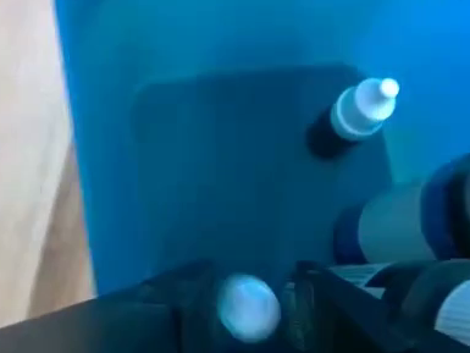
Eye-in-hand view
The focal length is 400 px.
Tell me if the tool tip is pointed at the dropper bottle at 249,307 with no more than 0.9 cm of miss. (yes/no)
no
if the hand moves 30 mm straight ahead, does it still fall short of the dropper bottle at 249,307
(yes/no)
no
